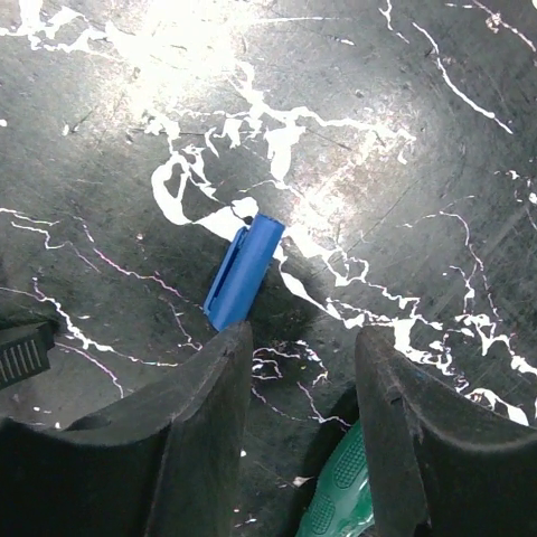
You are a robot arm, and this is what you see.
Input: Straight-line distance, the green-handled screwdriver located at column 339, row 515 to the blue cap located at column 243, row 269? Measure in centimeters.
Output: 9.7cm
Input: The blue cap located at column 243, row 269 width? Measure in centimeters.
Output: 1.6cm
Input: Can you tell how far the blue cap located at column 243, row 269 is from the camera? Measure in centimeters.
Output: 16.0cm
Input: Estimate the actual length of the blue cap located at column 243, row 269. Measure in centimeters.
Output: 4.1cm
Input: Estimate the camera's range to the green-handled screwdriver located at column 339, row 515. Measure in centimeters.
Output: 17.6cm
